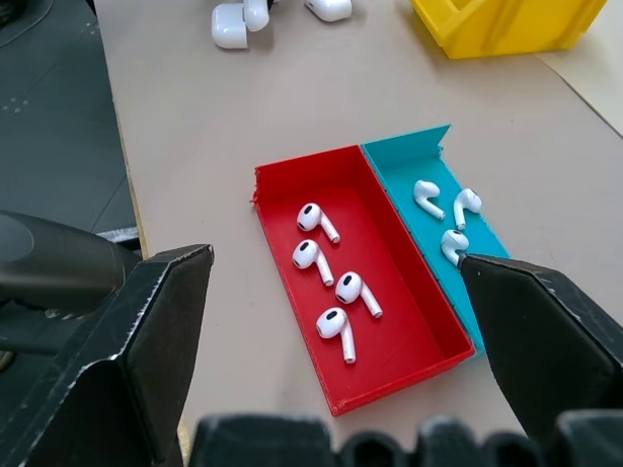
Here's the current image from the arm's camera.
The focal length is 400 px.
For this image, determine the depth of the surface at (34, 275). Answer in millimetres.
roughly 379 mm
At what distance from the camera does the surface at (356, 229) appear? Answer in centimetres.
roughly 26.2 cm
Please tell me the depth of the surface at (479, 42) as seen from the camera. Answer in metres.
roughly 0.364 m
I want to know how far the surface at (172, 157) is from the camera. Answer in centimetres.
roughly 29.0 cm
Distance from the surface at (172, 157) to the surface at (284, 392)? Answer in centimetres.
roughly 18.3 cm
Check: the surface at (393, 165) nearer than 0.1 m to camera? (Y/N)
N
